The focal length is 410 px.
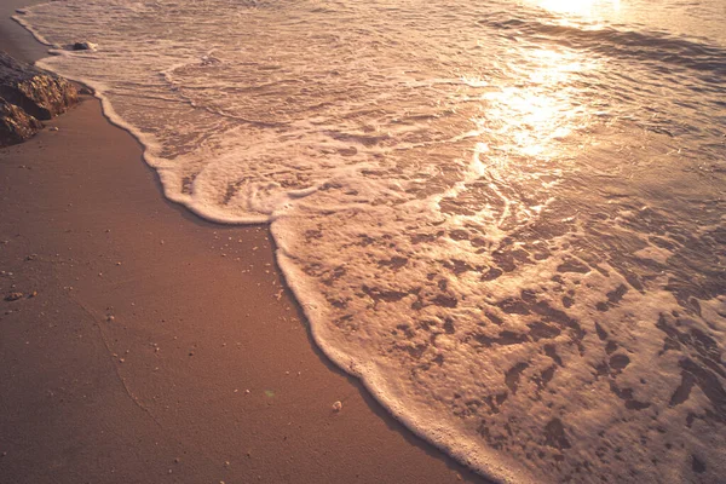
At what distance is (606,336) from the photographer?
232 cm

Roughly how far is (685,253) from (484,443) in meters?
2.18

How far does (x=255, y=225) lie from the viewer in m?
3.11

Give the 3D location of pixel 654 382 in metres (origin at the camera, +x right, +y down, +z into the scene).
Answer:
(1.50, 0.73, 2.10)

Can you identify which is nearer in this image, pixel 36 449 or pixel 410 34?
pixel 36 449

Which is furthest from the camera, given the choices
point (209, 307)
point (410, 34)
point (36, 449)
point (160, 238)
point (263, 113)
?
point (410, 34)

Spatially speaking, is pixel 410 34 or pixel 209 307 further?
pixel 410 34

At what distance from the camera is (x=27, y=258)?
2.67 metres

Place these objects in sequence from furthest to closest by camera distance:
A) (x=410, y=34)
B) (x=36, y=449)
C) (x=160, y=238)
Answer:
(x=410, y=34)
(x=160, y=238)
(x=36, y=449)

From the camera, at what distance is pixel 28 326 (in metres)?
2.25

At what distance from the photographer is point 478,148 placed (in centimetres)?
409

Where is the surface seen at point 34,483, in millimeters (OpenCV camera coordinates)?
(-1321, 971, 1636)

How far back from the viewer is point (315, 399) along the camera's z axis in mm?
2012

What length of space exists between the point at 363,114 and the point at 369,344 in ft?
10.7

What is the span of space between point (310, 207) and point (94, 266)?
1.54 m

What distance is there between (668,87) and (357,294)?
18.6 ft

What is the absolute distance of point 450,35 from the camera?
7.61m

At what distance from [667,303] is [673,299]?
0.07m

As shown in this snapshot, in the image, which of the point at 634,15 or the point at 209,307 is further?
the point at 634,15

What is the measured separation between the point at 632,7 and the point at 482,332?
9930 mm

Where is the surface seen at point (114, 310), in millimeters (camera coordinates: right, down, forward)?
(-1452, 399, 2375)

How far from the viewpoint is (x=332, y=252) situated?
9.49 feet

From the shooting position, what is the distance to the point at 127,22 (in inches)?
352
